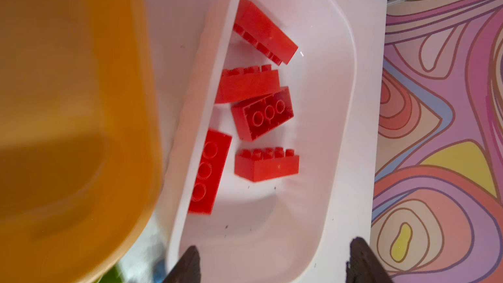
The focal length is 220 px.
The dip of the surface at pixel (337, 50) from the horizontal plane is 81°.
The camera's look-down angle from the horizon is 50°.
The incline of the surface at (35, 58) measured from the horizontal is 0°.
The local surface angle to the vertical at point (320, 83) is 8°.
